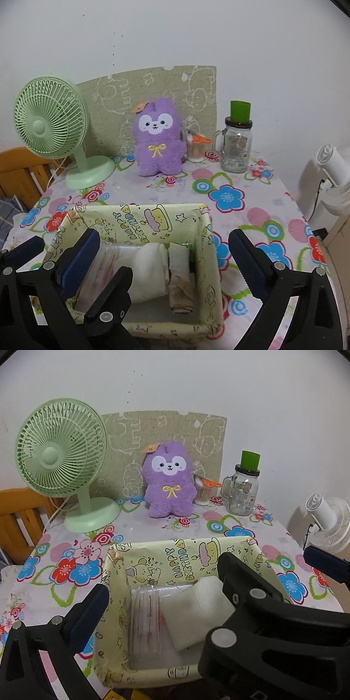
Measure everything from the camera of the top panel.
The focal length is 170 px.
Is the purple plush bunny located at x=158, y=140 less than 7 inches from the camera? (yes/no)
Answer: no
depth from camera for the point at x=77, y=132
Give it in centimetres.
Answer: approx. 31.8 centimetres
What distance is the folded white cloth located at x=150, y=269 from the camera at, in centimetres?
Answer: approx. 16.4 centimetres
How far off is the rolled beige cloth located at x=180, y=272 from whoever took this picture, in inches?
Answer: approx. 6.5 inches
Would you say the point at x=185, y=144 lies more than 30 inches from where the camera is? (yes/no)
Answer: no
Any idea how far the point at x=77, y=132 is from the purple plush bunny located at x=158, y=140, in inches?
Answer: approx. 7.8 inches
